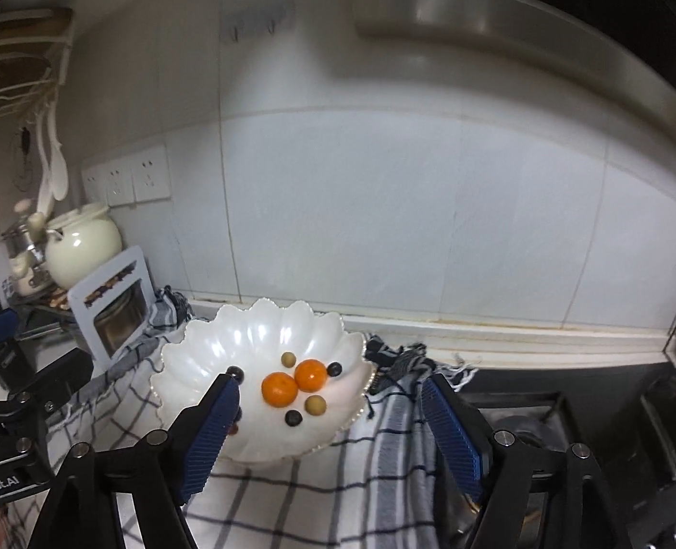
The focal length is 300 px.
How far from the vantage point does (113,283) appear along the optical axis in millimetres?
399

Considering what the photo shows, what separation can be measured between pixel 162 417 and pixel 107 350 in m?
0.228

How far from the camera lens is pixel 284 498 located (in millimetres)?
244

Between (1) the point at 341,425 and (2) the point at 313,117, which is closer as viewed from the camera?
(1) the point at 341,425

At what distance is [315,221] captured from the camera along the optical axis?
1.386 feet

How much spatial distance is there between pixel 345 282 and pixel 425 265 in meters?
0.127

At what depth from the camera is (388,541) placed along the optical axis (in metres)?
0.192

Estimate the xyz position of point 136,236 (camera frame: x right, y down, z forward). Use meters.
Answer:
(-0.389, -0.081, 0.477)

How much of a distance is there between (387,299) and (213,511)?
0.385 meters

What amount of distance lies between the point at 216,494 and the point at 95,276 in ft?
1.177

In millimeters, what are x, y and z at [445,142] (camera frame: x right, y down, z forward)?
(141, -175, 345)

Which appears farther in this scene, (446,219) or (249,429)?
(446,219)

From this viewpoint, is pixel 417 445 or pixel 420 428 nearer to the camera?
pixel 417 445

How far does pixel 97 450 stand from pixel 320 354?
36.9cm

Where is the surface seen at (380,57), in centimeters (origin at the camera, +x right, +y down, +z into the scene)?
(5.6, -28.1, 30.5)

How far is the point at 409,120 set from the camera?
0.340 metres

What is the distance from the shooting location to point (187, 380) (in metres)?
0.352

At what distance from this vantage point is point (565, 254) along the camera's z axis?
0.376 metres

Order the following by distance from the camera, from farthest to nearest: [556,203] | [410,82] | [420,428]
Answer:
1. [556,203]
2. [410,82]
3. [420,428]

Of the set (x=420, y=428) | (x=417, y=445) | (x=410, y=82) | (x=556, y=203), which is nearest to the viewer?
(x=417, y=445)

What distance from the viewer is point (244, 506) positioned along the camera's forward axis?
230mm

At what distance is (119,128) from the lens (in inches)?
14.94

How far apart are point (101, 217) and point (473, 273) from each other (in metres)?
0.620
